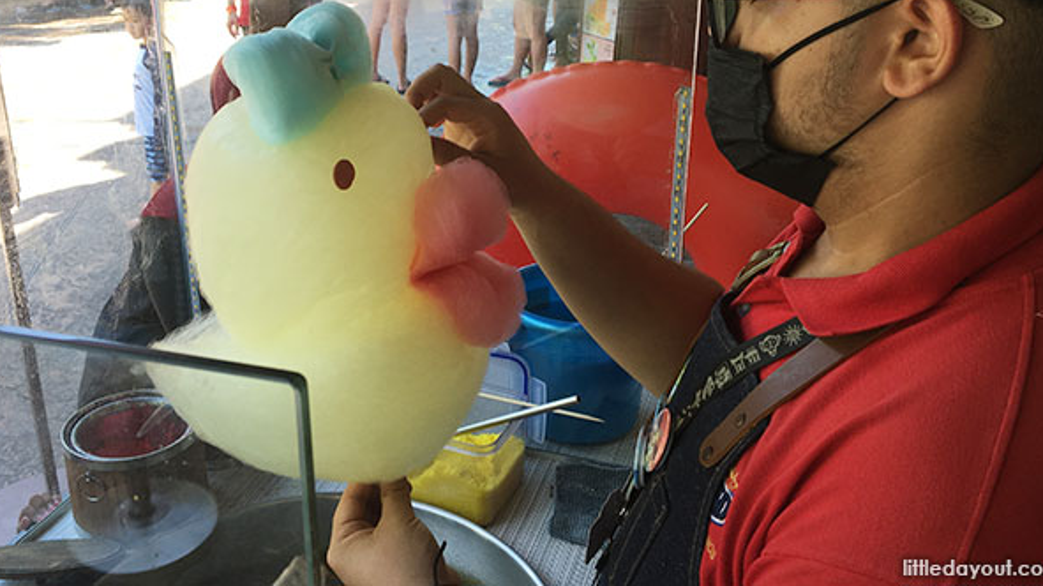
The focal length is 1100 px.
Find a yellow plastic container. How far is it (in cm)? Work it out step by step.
Location: (472, 477)
Edge pixels: (415, 498), (523, 458)
Apparent size = √((523 − 415)² + (498 − 458)²) = 115 px
Real size ≈ 10.2 cm
Depth = focal length × real size ÷ apparent size = 1100 × 10.2 ÷ 115 = 97.6 cm
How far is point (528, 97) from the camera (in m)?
1.211
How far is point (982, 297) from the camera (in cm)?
52.6
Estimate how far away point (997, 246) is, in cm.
53.7
